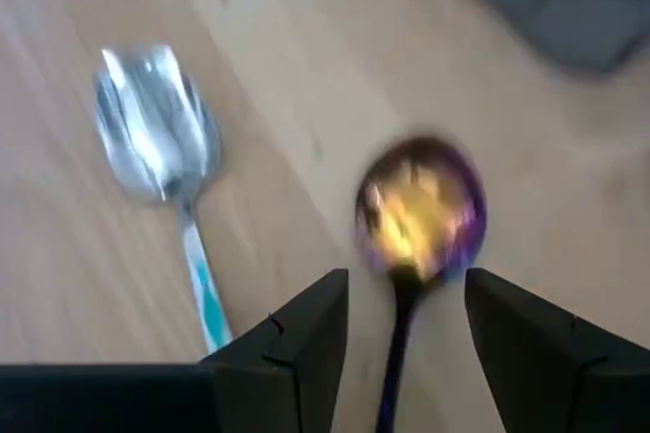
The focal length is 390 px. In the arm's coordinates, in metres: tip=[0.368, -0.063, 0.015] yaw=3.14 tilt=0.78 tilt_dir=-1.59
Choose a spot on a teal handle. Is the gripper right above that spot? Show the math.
Teal handle: pixel (206, 287)
Where the gripper would land: (402, 290)
Gap right in the picture ≈ -0.059 m
Gap up in the picture ≈ 0.001 m
Picture right, in the arm's axes = (cos(yaw), sin(yaw)) = (cos(3.14), sin(3.14)) = (-1.000, 0.002)
Picture up, in the arm's axes = (-sin(yaw), cos(yaw)) = (-0.002, -1.000)
Move = gap right × picture right + gap up × picture up = -0.059 × (-1.000, 0.002) + 0.001 × (-0.002, -1.000) = (0.059, -0.001) m
Target = tip + move = (0.368, -0.063) + (0.059, -0.001) = (0.427, -0.064) m
Length of the move = √(0.059² + (-0.001)²) = 0.059 m
Lined up (within 0.02 m)? 0.059 ≥ 0.02, so no
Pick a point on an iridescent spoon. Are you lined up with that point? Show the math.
Iridescent spoon: pixel (421, 226)
Where the gripper would land: (402, 290)
Gap right in the picture ≈ 0.006 m
Gap up in the picture ≈ 0.019 m
Picture right, in the arm's axes = (cos(yaw), sin(yaw)) = (cos(3.14), sin(3.14)) = (-1.000, 0.002)
Picture up, in the arm's axes = (-sin(yaw), cos(yaw)) = (-0.002, -1.000)
Move = gap right × picture right + gap up × picture up = 0.006 × (-1.000, 0.002) + 0.019 × (-0.002, -1.000) = (-0.006, -0.019) m
Target = tip + move = (0.368, -0.063) + (-0.006, -0.019) = (0.362, -0.082) m
Length of the move = √((-0.006)² + (-0.019)²) = 0.01992 m
Lined up (within 0.02 m)? 0.01992 < 0.02, so yes
